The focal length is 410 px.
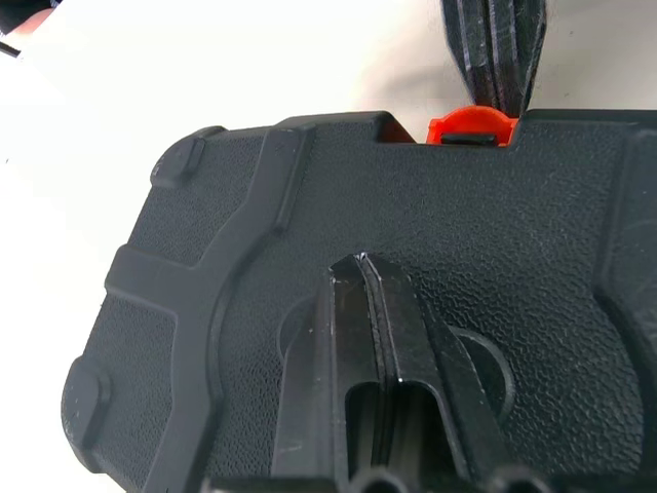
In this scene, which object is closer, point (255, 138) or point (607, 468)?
point (607, 468)

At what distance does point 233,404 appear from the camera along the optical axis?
4.50 inches

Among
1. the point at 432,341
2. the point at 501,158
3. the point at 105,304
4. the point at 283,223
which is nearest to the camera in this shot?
the point at 432,341

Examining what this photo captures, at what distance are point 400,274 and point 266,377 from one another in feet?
0.165

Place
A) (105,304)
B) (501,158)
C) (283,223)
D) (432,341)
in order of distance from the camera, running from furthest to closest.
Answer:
(105,304) → (283,223) → (501,158) → (432,341)

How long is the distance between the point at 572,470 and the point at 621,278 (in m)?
0.039

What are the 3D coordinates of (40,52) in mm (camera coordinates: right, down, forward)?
(-326, -224, 455)

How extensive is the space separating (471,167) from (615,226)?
3.4cm

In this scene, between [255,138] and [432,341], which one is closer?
[432,341]

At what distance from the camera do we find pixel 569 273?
0.086 metres

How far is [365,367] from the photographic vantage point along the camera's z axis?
0.061 m

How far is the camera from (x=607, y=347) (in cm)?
7.9

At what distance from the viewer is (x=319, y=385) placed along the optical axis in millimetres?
61

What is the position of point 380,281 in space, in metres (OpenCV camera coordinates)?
(0.011, 0.007, 0.083)

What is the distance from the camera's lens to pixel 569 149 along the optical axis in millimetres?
93

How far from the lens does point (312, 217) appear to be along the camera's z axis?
0.121 metres

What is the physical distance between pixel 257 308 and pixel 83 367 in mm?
79

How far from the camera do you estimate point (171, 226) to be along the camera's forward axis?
5.96 inches

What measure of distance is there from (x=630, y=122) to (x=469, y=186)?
1.43 inches

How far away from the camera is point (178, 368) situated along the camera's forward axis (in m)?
0.127

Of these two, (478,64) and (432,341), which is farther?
(478,64)

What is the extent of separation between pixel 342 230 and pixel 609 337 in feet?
0.219

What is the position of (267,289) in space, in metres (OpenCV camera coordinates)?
(-0.018, 0.012, 0.121)
